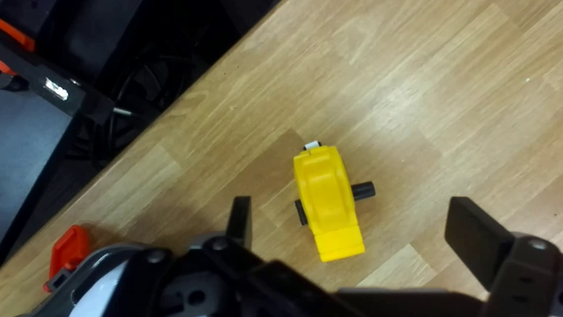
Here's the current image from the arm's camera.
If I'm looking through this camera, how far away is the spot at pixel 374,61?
about 23.8 centimeters
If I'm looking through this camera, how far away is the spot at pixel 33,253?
about 26.1 centimeters
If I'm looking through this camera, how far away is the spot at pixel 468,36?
about 23.2 centimeters
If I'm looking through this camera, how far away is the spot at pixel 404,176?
about 23.8 centimeters
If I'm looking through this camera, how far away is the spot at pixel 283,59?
about 24.3 centimeters
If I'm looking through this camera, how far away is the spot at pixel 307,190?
about 19.8 centimeters
